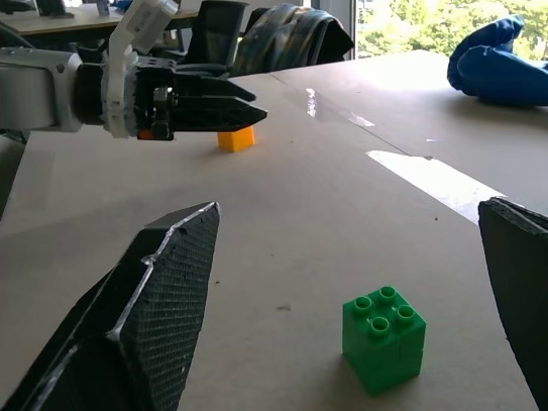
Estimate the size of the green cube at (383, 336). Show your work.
Real size ≈ 4.8 cm
Endpoints: (363, 296), (405, 381)
Apparent size = √((405 - 363)² + (381 - 296)²) = 95 px
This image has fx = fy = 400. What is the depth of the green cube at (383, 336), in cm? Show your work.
Depth = focal length × real size / apparent size = 400 × 4.8 / 95 = 20.2 cm
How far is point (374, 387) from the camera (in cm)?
19.7
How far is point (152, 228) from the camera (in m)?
0.079
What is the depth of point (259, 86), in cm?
71.4
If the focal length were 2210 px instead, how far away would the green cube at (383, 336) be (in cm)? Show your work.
Depth = focal length × real size / apparent size = 2210 × 4.8 / 95 = 111.7 cm
